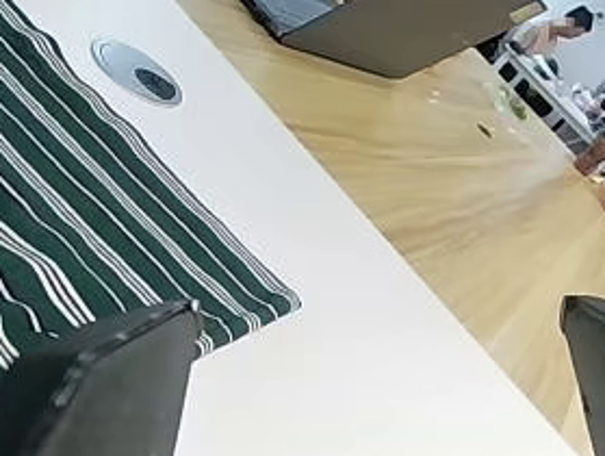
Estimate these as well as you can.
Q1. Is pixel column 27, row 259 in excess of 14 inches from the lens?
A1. No

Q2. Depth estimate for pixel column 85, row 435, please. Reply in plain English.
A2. Approximately 2.7 inches.

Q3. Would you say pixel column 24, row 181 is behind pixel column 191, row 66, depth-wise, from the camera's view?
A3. No

